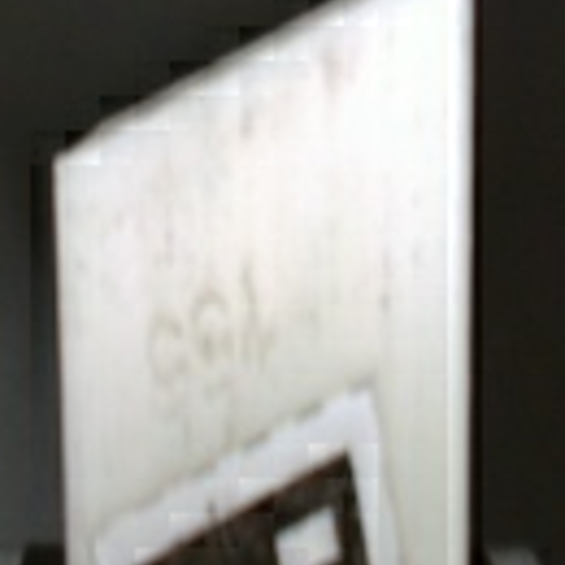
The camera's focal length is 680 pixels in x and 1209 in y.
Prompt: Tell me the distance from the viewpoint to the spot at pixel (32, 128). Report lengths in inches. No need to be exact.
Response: 4 inches

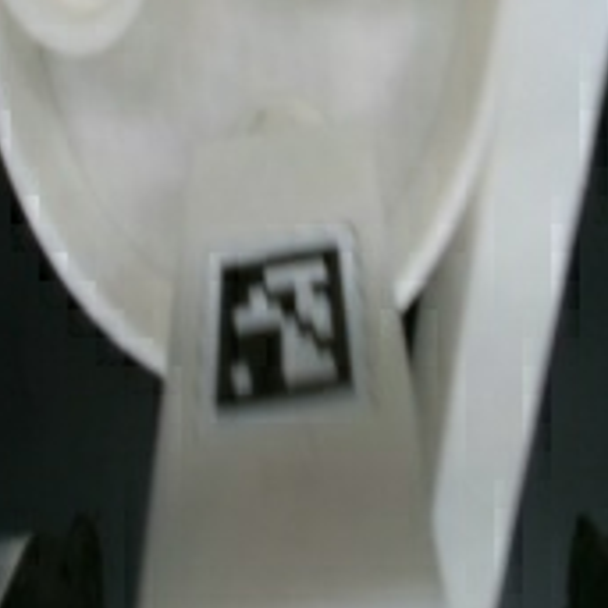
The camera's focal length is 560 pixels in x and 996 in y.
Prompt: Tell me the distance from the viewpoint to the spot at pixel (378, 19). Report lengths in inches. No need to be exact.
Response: 5 inches

